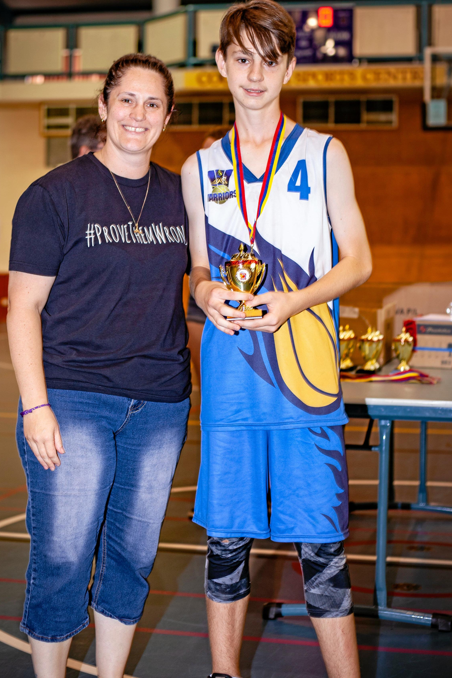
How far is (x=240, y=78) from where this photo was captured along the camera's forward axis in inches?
74.7

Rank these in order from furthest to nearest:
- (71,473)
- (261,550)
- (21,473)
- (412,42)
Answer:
(412,42) → (21,473) → (261,550) → (71,473)

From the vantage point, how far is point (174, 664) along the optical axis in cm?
247

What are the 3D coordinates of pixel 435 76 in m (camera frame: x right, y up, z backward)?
(2.81, 3.53, -9.80)

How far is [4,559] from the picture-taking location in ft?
11.2

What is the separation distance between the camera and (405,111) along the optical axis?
13227 millimetres

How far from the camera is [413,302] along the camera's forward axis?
176 inches

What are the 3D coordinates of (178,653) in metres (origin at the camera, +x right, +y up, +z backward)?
(-0.17, -1.10, -2.55)

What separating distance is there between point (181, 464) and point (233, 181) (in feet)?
11.3

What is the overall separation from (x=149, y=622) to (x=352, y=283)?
166 centimetres

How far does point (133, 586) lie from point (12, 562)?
159 cm

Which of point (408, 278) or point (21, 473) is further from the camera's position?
point (408, 278)

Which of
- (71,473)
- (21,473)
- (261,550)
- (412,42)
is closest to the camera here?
(71,473)

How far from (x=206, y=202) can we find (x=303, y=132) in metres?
0.33

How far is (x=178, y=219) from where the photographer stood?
6.53 ft

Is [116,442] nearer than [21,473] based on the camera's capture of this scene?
Yes

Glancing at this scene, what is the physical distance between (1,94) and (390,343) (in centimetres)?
1272

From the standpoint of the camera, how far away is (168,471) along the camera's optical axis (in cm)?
201

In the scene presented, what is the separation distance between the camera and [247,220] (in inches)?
76.0

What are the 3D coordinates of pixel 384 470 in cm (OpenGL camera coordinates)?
(61, -51, -281)

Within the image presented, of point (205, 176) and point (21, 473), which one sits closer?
point (205, 176)

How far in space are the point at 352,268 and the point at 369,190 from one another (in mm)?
12151

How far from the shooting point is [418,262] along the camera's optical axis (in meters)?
13.5
